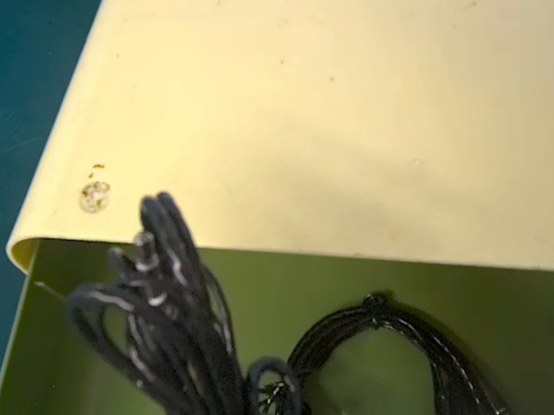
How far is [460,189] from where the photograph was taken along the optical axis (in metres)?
0.144

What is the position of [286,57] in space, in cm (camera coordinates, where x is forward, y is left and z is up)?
(17.4, -0.2, 4.4)

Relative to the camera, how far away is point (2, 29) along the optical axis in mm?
572

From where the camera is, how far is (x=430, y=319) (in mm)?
192

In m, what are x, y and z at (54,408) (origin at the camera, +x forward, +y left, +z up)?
(0.174, 0.073, -0.061)

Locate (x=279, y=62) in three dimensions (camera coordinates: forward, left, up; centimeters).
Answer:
(17.3, 0.0, 4.2)

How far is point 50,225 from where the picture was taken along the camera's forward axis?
0.490ft

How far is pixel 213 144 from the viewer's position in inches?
6.24

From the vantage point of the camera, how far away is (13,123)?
1.624 ft

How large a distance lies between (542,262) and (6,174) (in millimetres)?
447

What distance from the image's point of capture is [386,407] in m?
0.184

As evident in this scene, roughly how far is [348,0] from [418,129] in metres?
0.055

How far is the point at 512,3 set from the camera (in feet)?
0.577

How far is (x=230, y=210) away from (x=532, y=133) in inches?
3.19

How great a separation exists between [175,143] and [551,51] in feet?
0.361

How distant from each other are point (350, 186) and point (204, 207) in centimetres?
3.9

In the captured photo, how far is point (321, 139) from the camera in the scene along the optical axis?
156 mm
